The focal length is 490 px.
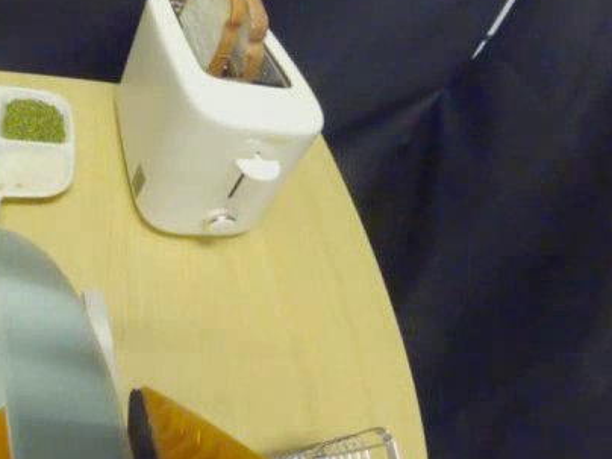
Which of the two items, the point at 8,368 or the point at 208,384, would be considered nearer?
the point at 8,368

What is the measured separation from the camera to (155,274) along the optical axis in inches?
16.25

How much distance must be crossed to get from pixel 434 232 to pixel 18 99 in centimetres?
78.1

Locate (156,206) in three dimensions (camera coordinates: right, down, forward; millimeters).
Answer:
(-132, -23, 417)

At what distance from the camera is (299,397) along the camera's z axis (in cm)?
41.4

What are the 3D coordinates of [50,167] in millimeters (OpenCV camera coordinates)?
(-235, -67, 406)

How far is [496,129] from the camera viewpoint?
823mm

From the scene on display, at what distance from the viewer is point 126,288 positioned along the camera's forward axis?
0.389m

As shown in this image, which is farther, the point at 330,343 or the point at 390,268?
the point at 390,268

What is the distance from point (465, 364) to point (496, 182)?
36.4 centimetres

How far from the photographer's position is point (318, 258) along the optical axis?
0.532 meters

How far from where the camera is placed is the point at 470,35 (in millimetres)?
798

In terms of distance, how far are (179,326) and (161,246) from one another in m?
0.091

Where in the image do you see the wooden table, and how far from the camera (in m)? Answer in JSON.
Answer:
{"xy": [247, 332], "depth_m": 0.426}

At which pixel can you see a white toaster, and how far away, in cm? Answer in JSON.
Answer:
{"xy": [211, 129], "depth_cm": 35.6}

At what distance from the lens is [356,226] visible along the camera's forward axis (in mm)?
600

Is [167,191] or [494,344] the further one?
[494,344]

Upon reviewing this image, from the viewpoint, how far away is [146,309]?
1.271 ft

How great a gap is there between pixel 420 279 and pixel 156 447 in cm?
91.1

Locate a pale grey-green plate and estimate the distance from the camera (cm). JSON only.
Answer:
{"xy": [35, 376], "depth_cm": 9.0}
